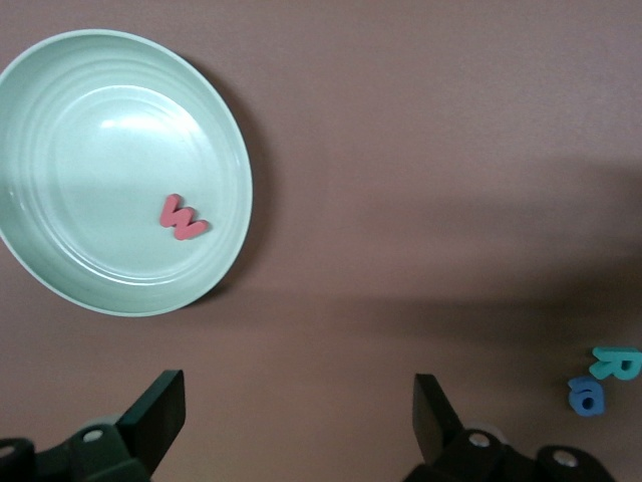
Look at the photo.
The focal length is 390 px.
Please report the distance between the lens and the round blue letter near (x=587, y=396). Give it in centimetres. 32
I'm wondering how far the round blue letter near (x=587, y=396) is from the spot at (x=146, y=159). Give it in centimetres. 40
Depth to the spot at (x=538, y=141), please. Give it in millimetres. 276
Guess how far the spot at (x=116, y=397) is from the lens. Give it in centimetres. 35
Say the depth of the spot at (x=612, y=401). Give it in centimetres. 32
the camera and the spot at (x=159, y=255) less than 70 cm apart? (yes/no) Yes.
